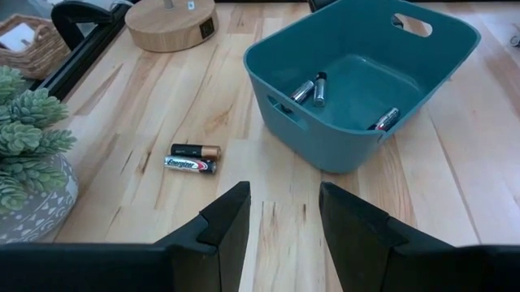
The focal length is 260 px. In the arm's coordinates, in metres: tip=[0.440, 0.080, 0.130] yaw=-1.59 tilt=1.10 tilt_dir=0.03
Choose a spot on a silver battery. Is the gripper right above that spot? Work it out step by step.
Silver battery: at (320, 81)
Spot straight below the gripper: (292, 280)
Offset right in the image ≈ 0.049 m
Offset up in the image ≈ 0.207 m
Image right, in the arm's axes = (cos(yaw), sin(yaw)) = (cos(-1.59), sin(-1.59)) = (-0.019, -1.000)
Image up, in the arm's axes = (-sin(yaw), cos(yaw)) = (1.000, -0.019)
Move = offset right × image right + offset up × image up = 0.049 × (-0.019, -1.000) + 0.207 × (1.000, -0.019) = (0.206, -0.053) m
Goal = tip + move = (0.440, 0.080) + (0.206, -0.053) = (0.646, 0.027) m
Distance to move = √(0.206² + (-0.053)²) = 0.213 m
Lined up (within 0.02 m)? 0.213 ≥ 0.02, so no
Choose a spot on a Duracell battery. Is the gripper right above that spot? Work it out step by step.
Duracell battery: at (190, 150)
Spot straight below the gripper: (292, 280)
Offset right in the image ≈ -0.090 m
Offset up in the image ≈ 0.114 m
Image right, in the arm's axes = (cos(yaw), sin(yaw)) = (cos(-1.59), sin(-1.59)) = (-0.019, -1.000)
Image up, in the arm's axes = (-sin(yaw), cos(yaw)) = (1.000, -0.019)
Move = offset right × image right + offset up × image up = -0.090 × (-0.019, -1.000) + 0.114 × (1.000, -0.019) = (0.116, 0.088) m
Goal = tip + move = (0.440, 0.080) + (0.116, 0.088) = (0.556, 0.168) m
Distance to move = √(0.116² + 0.088²) = 0.146 m
Lined up (within 0.02 m)? 0.146 ≥ 0.02, so no
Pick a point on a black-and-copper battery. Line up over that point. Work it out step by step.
Black-and-copper battery: at (385, 121)
Spot straight below the gripper: (292, 280)
Offset right in the image ≈ 0.105 m
Offset up in the image ≈ 0.142 m
Image right, in the arm's axes = (cos(yaw), sin(yaw)) = (cos(-1.59), sin(-1.59)) = (-0.019, -1.000)
Image up, in the arm's axes = (-sin(yaw), cos(yaw)) = (1.000, -0.019)
Move = offset right × image right + offset up × image up = 0.105 × (-0.019, -1.000) + 0.142 × (1.000, -0.019) = (0.140, -0.108) m
Goal = tip + move = (0.440, 0.080) + (0.140, -0.108) = (0.580, -0.028) m
Distance to move = √(0.140² + (-0.108)²) = 0.177 m
Lined up before moving (within 0.02 m)? 0.177 ≥ 0.02, so no
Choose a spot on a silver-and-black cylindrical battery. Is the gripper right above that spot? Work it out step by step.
Silver-and-black cylindrical battery: at (175, 162)
Spot straight below the gripper: (292, 280)
Offset right in the image ≈ -0.104 m
Offset up in the image ≈ 0.103 m
Image right, in the arm's axes = (cos(yaw), sin(yaw)) = (cos(-1.59), sin(-1.59)) = (-0.019, -1.000)
Image up, in the arm's axes = (-sin(yaw), cos(yaw)) = (1.000, -0.019)
Move = offset right × image right + offset up × image up = -0.104 × (-0.019, -1.000) + 0.103 × (1.000, -0.019) = (0.105, 0.102) m
Goal = tip + move = (0.440, 0.080) + (0.105, 0.102) = (0.545, 0.182) m
Distance to move = √(0.105² + 0.102²) = 0.146 m
Lined up (within 0.02 m)? 0.146 ≥ 0.02, so no
